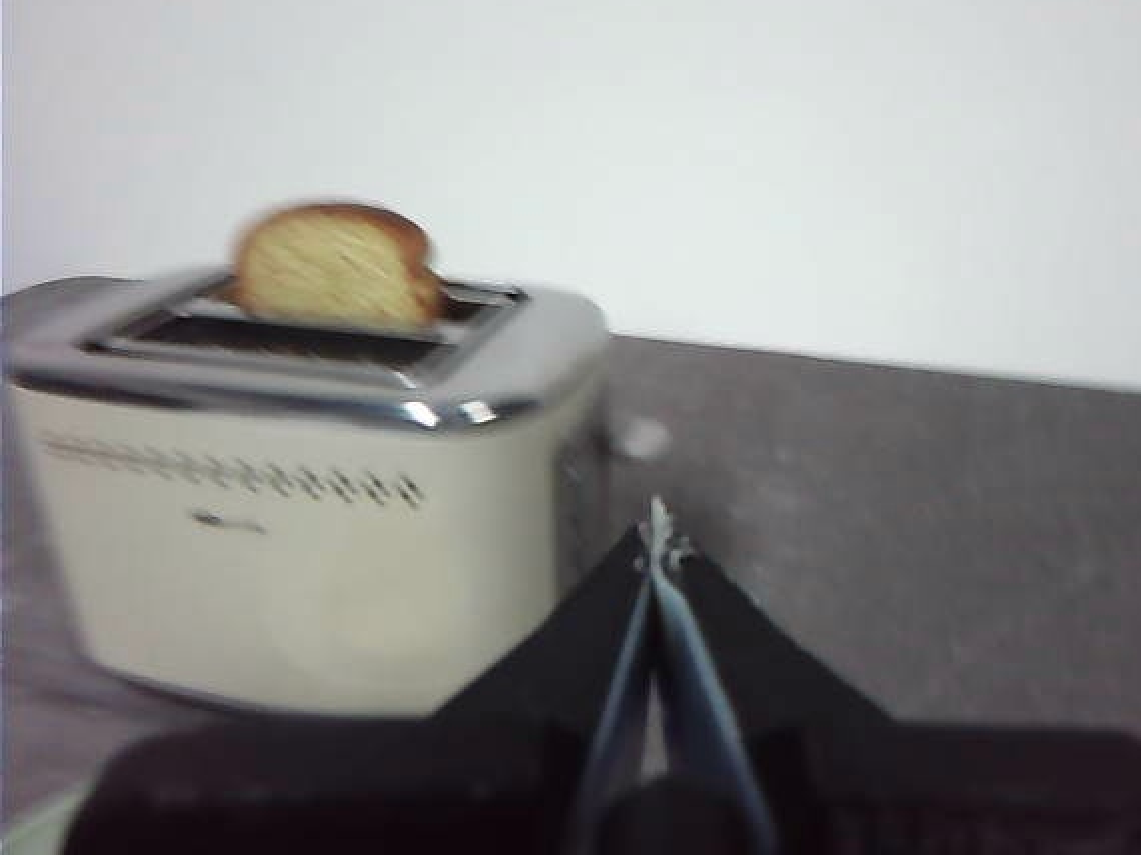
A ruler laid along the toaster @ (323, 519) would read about 24.4cm.
